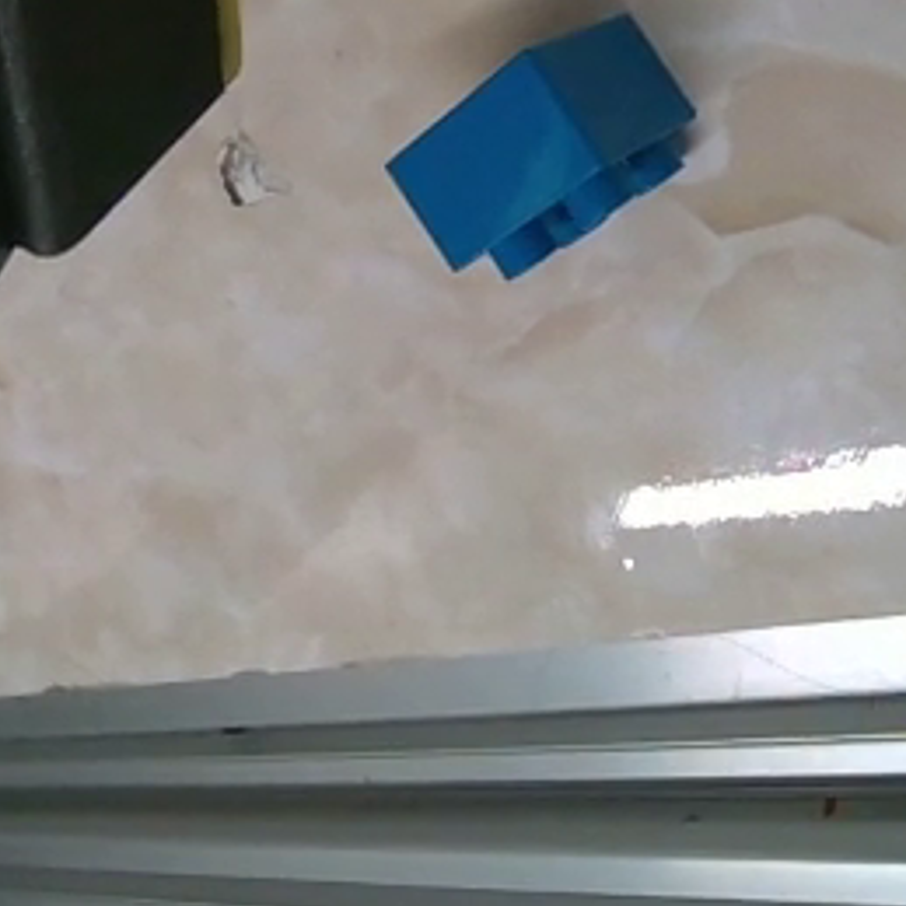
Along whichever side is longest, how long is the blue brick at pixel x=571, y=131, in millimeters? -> Roughly 42 mm.
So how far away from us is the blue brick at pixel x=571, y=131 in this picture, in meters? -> Roughly 0.182 m.
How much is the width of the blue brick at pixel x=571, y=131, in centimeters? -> Roughly 2.5 cm.
